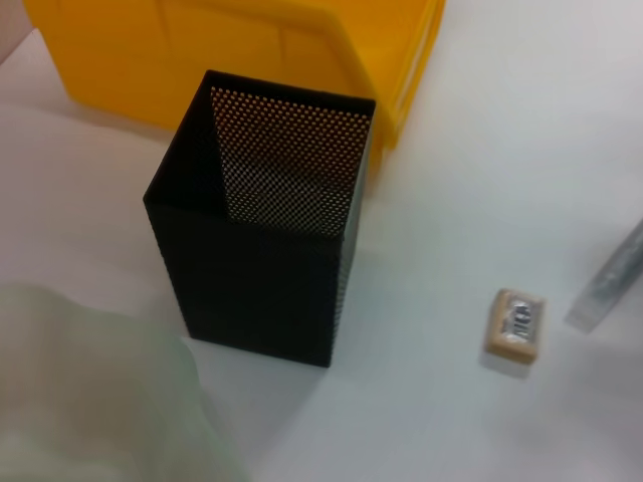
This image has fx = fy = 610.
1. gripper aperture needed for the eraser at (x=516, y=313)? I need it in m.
About 0.023 meters
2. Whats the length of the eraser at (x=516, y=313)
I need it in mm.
About 35 millimeters
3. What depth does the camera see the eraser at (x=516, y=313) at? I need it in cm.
About 30.0 centimeters
